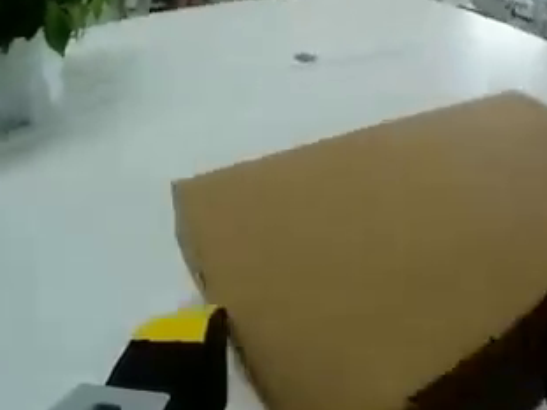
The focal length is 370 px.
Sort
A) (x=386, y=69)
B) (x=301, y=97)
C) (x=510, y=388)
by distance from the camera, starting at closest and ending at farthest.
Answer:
(x=510, y=388), (x=301, y=97), (x=386, y=69)

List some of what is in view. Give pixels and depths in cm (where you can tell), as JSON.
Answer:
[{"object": "shut brown cardboard shoe box", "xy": [410, 238], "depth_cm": 15.4}, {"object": "white table", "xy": [23, 220]}, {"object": "potted plant", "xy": [6, 9]}]

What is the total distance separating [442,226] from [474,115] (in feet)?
0.413

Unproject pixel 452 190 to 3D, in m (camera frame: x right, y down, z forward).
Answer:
(0.091, -0.006, 0.174)

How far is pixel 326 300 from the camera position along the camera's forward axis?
135 mm

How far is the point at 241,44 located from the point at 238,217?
0.581 m

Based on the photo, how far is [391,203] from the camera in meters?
0.171

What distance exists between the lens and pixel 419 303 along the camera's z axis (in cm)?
12.9

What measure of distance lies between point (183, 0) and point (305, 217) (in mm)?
2874

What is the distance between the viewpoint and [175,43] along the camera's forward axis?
2.298 ft

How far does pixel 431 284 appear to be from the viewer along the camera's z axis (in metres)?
0.135

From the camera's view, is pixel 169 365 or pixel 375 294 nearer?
pixel 169 365

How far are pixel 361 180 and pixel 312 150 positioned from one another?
0.041 meters

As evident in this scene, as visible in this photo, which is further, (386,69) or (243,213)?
(386,69)

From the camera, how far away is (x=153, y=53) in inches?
25.96

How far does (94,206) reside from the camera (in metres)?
0.337

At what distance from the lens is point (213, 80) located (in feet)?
1.766

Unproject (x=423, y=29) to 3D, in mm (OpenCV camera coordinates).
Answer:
(332, -408, 739)
